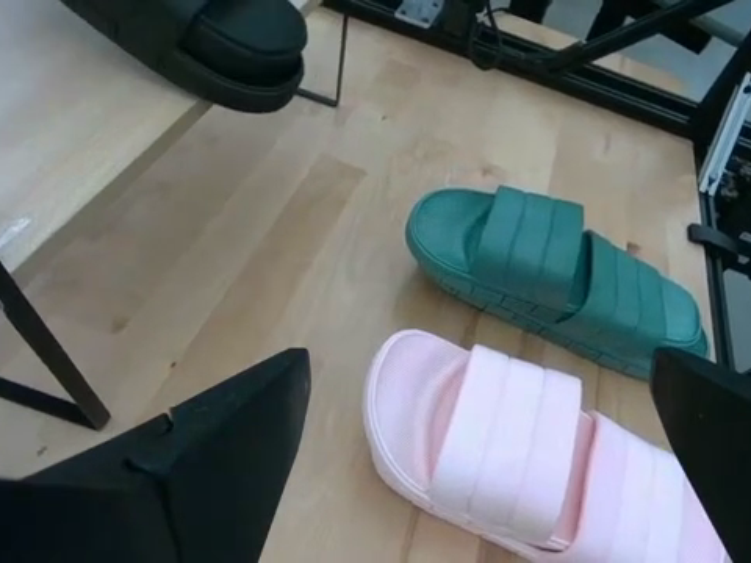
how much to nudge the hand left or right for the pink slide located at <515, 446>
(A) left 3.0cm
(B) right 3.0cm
(B) right 3.0cm
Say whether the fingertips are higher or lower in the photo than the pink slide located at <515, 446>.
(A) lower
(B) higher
(B) higher
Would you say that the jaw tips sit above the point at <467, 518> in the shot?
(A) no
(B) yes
(B) yes
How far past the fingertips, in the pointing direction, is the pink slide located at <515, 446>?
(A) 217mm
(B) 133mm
(B) 133mm
